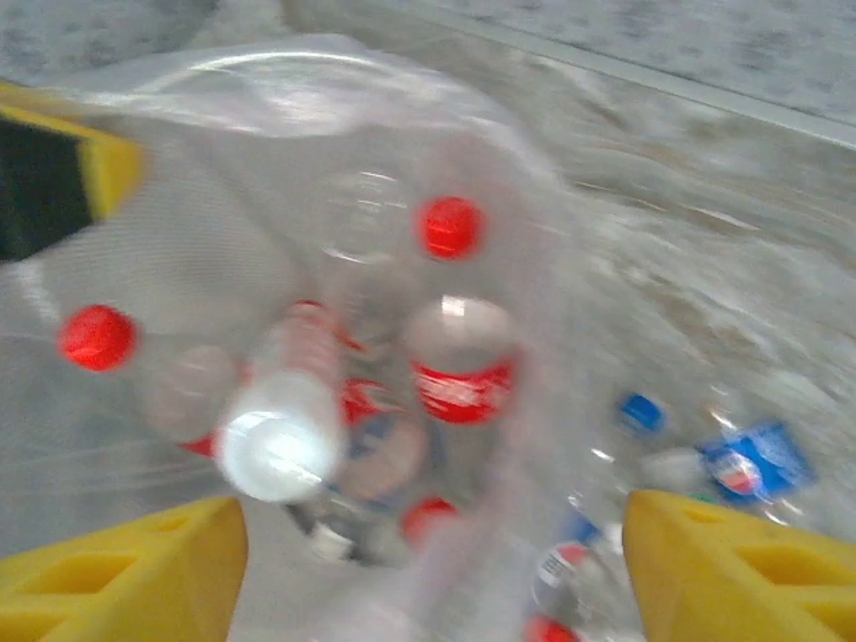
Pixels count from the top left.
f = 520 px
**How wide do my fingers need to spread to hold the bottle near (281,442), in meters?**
0.051 meters

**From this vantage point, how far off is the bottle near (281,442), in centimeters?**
22.8 centimeters

